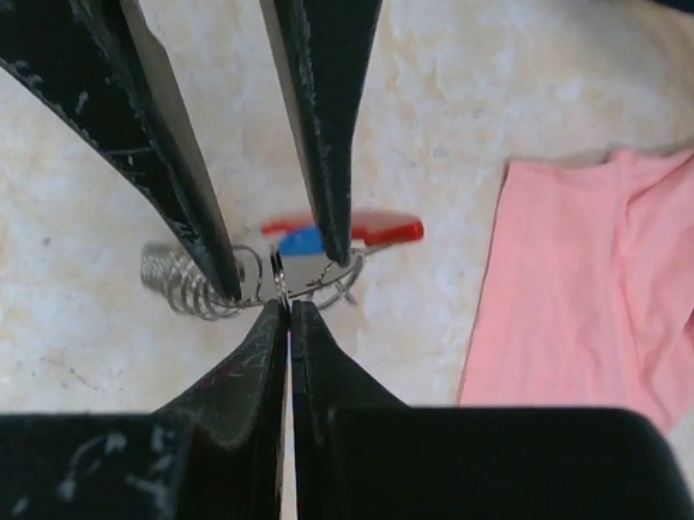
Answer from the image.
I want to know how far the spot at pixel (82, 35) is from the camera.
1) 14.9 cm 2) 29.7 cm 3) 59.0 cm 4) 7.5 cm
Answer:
4
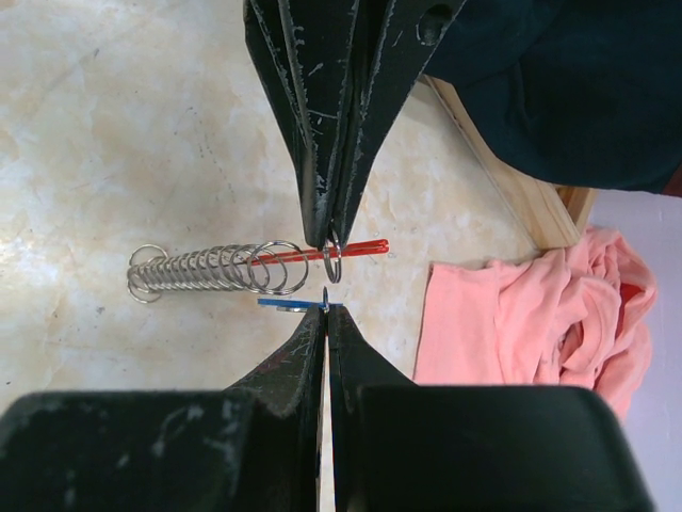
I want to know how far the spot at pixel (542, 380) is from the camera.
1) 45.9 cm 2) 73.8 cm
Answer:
1
